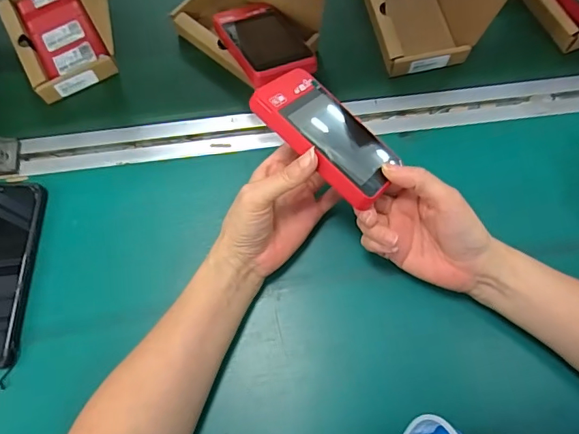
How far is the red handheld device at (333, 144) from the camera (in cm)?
36.1
